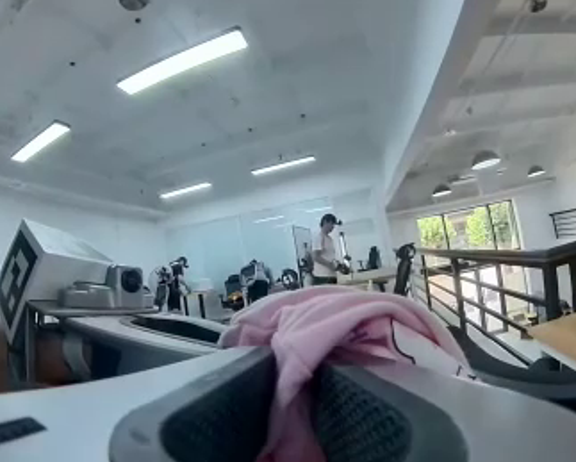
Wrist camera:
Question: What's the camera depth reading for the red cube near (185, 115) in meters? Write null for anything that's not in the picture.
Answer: null

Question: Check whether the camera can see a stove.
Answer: no

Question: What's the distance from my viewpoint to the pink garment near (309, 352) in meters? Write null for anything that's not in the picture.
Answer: The pink garment near (309, 352) has a depth from the camera of 0.10 m.

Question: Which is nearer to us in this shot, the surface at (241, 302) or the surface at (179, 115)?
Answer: Of the surface at (179, 115) and the surface at (241, 302), the one nearer the lens is the surface at (179, 115).

